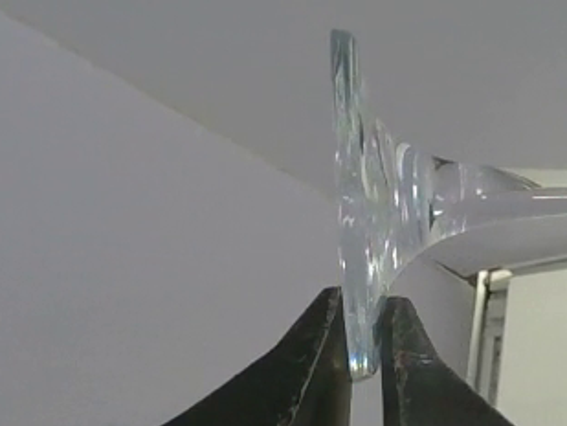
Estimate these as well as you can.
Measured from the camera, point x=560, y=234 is 59.8 centimeters away.
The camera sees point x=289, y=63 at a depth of 45.5 centimeters.
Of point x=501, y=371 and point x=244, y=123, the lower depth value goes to point x=244, y=123.
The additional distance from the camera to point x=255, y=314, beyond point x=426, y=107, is 7.6 centimeters.
